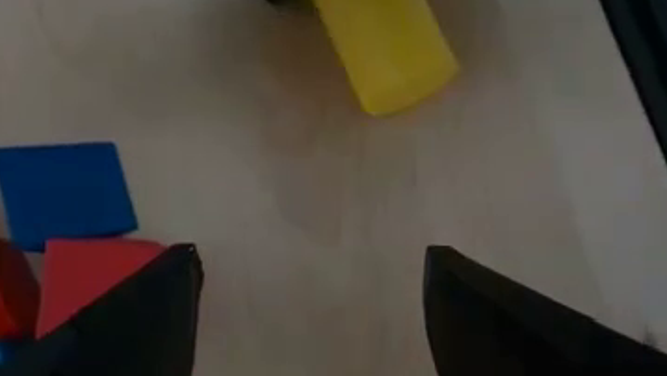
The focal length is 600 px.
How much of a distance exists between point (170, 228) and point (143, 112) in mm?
41

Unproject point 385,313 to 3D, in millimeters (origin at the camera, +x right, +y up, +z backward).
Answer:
(15, -38, -186)

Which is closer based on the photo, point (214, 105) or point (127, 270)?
point (127, 270)

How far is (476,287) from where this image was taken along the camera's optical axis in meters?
0.09

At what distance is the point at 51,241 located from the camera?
159 millimetres

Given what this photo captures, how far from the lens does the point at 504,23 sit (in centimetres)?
20.9

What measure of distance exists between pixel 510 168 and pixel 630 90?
1.88 inches

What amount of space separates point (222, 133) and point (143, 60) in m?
0.04

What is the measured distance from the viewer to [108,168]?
0.19m

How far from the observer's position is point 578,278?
7.50 inches

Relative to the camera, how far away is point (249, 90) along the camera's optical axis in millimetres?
201

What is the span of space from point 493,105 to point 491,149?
15mm

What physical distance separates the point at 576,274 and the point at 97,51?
173mm

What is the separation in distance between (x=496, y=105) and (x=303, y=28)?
69 millimetres

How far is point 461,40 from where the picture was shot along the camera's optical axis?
207 mm

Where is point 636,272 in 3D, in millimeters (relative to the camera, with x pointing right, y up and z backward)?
(89, -25, -191)

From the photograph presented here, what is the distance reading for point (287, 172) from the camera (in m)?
0.20

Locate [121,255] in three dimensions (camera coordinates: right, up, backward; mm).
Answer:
(-57, -18, -157)

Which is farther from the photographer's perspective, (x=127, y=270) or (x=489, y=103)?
(x=489, y=103)

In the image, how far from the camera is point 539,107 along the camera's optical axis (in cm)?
20.2

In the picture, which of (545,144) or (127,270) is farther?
(545,144)
